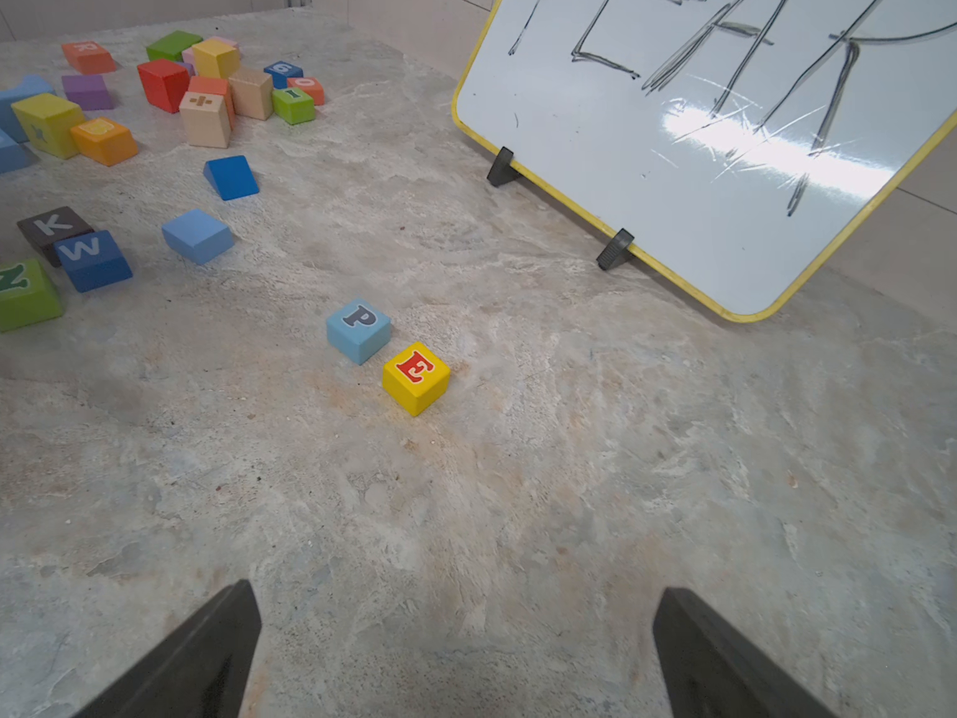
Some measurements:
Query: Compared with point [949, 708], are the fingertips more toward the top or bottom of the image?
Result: top
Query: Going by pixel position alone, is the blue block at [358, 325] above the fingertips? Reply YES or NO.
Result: YES
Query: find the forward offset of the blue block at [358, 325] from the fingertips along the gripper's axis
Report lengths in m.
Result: approx. 0.180 m
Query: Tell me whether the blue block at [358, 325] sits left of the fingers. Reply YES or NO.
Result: YES
